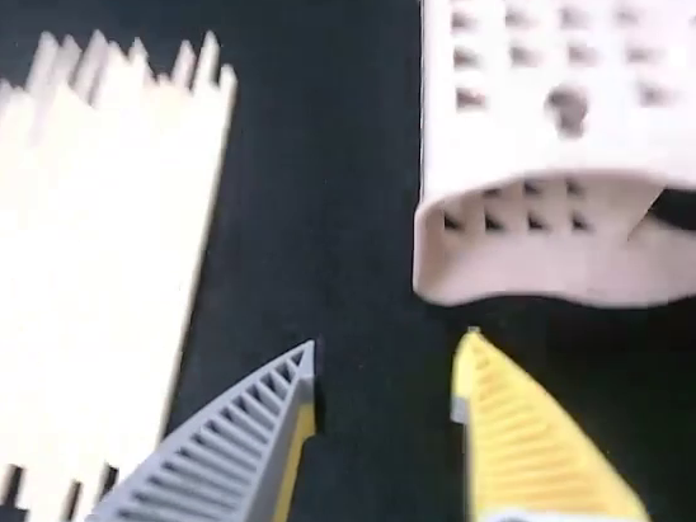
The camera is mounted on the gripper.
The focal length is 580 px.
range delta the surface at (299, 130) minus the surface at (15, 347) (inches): 1.5
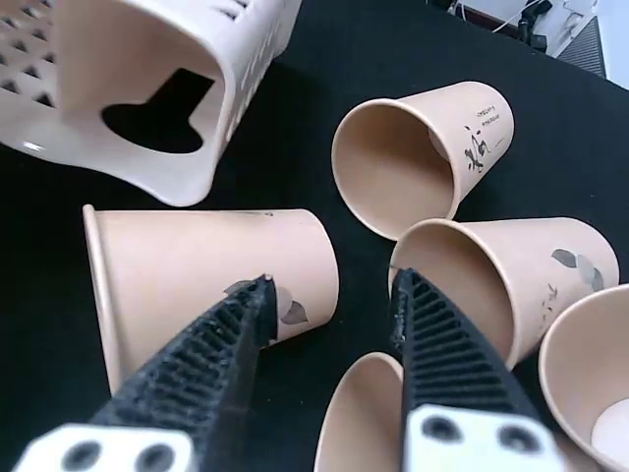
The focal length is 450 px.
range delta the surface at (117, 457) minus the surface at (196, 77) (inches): -7.9
